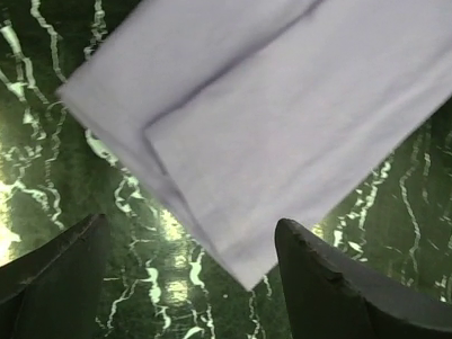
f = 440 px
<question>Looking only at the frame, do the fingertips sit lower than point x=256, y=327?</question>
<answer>No.</answer>
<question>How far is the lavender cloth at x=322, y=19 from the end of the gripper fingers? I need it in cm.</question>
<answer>About 23.8 cm from the lavender cloth.</answer>
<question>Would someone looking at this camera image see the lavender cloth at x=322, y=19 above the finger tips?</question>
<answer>Yes.</answer>
